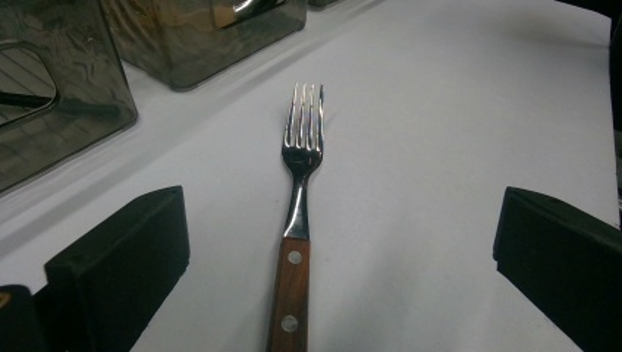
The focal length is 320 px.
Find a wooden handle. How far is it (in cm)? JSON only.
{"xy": [291, 304], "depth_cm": 12.2}
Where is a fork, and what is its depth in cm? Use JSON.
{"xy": [302, 135], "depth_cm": 19.5}
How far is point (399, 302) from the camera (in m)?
0.135
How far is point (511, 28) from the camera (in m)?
0.359
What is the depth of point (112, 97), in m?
0.170
